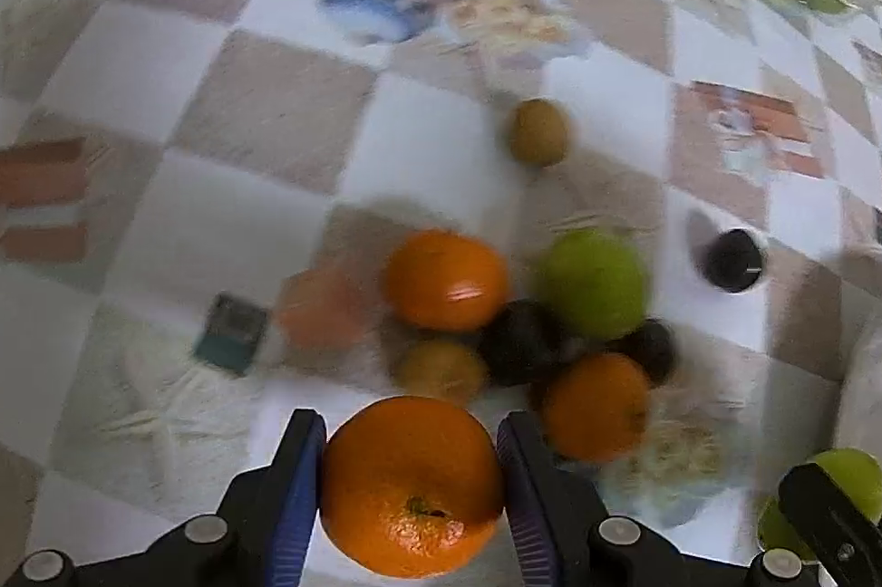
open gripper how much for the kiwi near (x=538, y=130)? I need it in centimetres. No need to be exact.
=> about 3 centimetres
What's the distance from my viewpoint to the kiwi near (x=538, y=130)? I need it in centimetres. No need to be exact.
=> about 20 centimetres
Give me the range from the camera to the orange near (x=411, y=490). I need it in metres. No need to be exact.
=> about 0.10 metres
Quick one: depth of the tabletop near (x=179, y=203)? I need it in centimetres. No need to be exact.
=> about 19 centimetres
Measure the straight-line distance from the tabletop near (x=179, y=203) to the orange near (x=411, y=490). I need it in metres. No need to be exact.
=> about 0.14 metres
